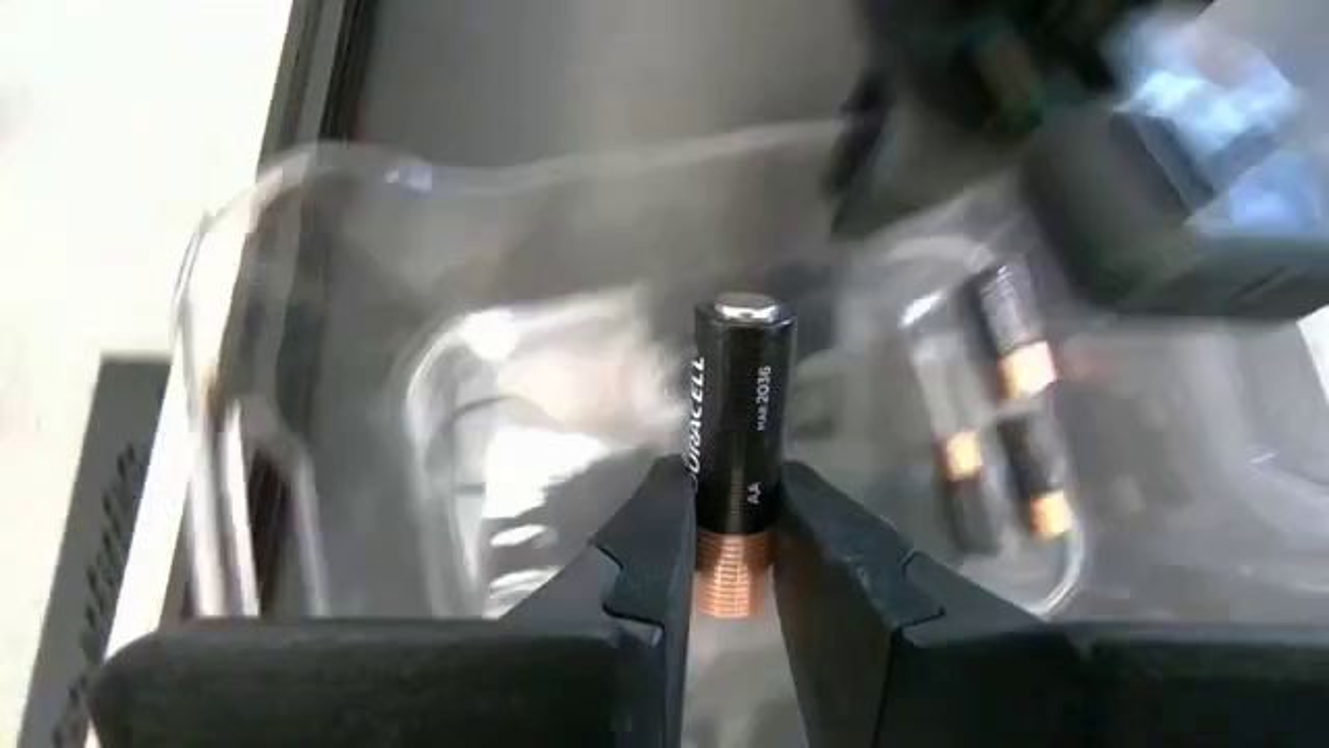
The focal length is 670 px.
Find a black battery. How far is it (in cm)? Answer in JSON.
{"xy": [731, 424], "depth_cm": 9.1}
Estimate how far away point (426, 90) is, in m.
0.267
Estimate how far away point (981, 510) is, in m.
0.245
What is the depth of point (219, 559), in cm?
21.5
